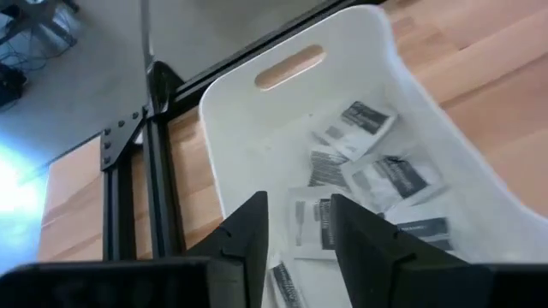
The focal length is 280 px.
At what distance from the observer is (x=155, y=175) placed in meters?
0.25

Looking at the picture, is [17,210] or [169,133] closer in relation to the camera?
[169,133]

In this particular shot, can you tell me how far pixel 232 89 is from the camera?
193mm

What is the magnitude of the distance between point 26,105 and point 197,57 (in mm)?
1569

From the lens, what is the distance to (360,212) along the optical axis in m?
0.09

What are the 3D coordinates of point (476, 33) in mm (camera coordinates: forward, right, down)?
(229, 167, -102)

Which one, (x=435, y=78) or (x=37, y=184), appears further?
(x=37, y=184)

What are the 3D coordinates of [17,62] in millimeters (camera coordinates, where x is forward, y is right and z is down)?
(2366, -2230, -811)

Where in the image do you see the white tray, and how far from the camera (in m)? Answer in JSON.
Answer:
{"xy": [248, 128], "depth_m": 0.225}

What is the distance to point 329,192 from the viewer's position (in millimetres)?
200

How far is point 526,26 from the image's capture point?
21.7cm

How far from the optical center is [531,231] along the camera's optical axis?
0.12m

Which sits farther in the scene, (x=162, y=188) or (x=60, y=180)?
(x=60, y=180)

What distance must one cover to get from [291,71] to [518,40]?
17.9 centimetres

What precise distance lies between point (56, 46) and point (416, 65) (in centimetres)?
305.1

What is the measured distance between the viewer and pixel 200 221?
0.23 meters

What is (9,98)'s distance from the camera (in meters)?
2.21

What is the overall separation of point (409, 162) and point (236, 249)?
165 mm
